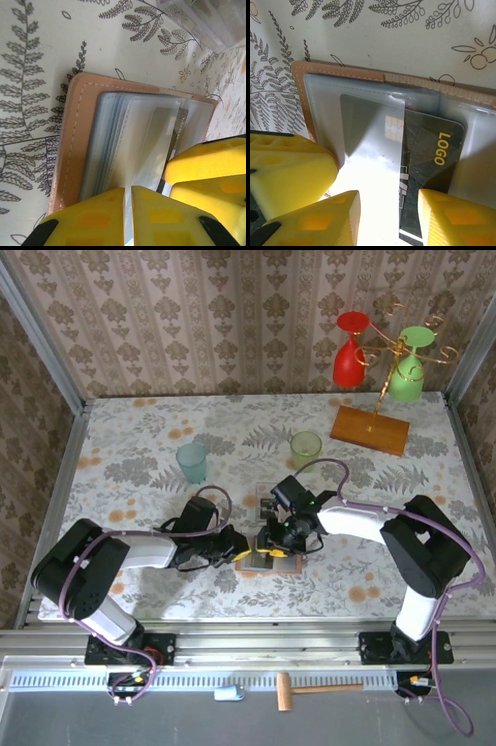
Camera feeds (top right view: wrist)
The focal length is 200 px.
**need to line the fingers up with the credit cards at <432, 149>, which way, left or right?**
Right

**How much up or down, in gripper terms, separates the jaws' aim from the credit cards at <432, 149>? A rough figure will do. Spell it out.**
Up: three centimetres

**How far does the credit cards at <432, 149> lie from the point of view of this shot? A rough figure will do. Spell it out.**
Eight centimetres

